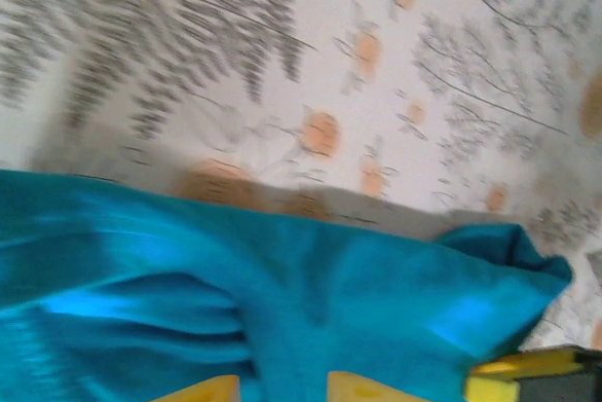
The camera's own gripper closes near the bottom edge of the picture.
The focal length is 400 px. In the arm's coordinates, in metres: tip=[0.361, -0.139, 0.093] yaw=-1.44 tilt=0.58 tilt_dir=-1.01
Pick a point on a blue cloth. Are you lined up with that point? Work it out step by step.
Blue cloth: pixel (103, 297)
Spot straight below the gripper: (200, 315)
Error right in the picture ≈ -0.031 m
Error up in the picture ≈ 0.013 m
Picture right, in the arm's axes = (cos(yaw), sin(yaw)) = (cos(-1.44), sin(-1.44)) = (0.130, -0.991)
Picture up, in the arm's axes = (-sin(yaw), cos(yaw)) = (0.991, 0.130)
Move = error right × picture right + error up × picture up = -0.031 × (0.130, -0.991) + 0.013 × (0.991, 0.130) = (0.009, 0.032) m
Target = tip + move = (0.361, -0.139) + (0.009, 0.032) = (0.370, -0.107) m
Length of the move = √(0.009² + 0.032²) = 0.033 m
Lined up (within 0.02 m)? 0.033 ≥ 0.02, so no
